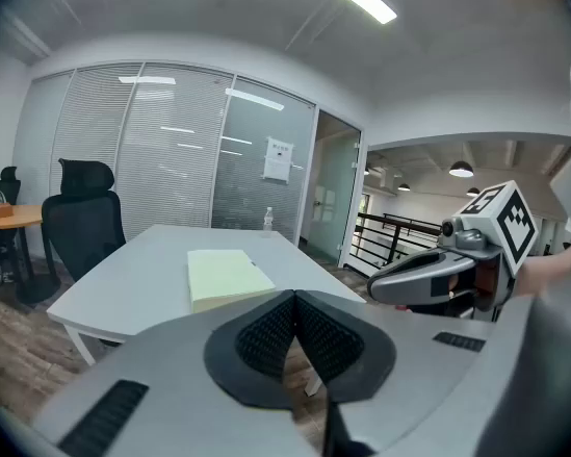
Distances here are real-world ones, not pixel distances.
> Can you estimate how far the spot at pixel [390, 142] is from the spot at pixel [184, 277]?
roughly 2.8 m
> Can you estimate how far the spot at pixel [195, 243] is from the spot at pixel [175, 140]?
roughly 1.2 m
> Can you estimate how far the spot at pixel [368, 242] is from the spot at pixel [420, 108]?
roughly 2.3 m
